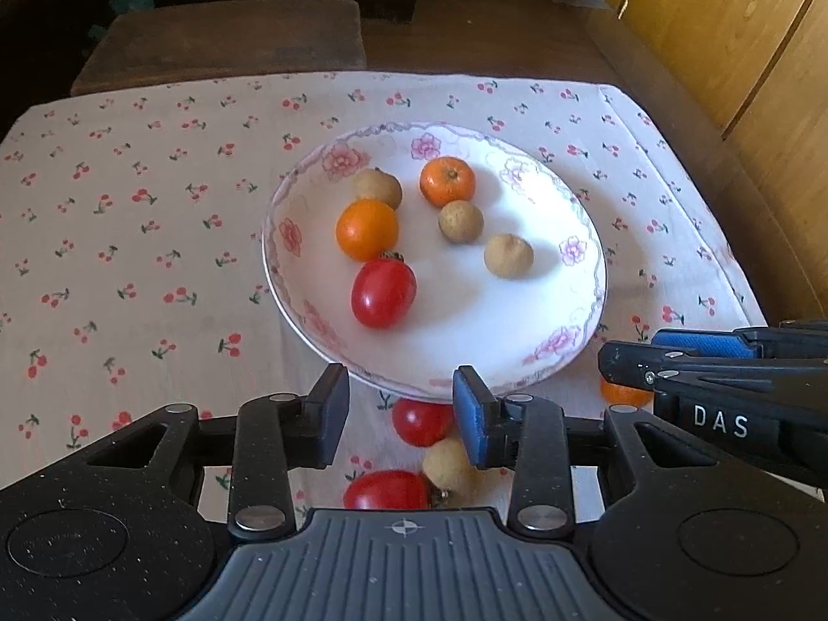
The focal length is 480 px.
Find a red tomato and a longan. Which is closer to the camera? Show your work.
Red tomato: at (382, 292), depth ≈ 23.0 cm
Longan: at (449, 463), depth ≈ 19.1 cm
Depths: 19.1 < 23.0
Answer: longan
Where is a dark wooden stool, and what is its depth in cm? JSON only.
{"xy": [226, 38], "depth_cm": 40.1}
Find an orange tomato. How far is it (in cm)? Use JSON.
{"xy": [367, 230], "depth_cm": 24.9}
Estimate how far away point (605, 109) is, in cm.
40.5
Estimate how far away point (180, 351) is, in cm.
22.7
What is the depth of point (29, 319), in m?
0.214
